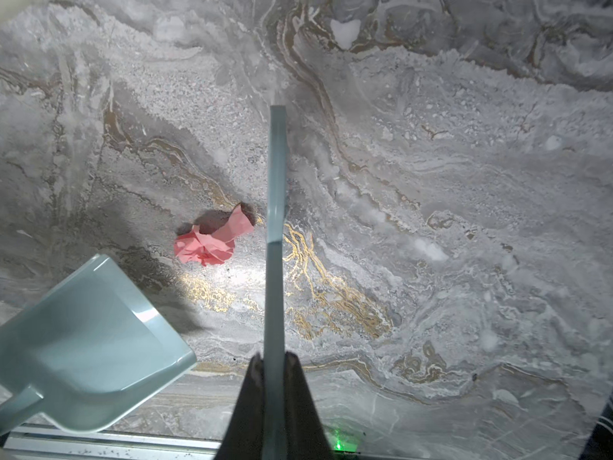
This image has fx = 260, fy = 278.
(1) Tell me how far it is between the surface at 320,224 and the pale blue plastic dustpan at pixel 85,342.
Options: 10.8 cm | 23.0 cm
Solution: 23.0 cm
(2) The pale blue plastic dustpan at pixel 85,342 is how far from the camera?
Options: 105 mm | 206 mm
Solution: 206 mm
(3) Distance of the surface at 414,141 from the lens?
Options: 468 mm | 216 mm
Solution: 216 mm
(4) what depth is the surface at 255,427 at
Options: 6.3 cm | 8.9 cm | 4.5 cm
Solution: 6.3 cm
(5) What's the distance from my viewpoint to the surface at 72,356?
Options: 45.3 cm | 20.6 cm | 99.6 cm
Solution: 20.6 cm
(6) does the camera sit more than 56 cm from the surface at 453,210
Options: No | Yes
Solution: No
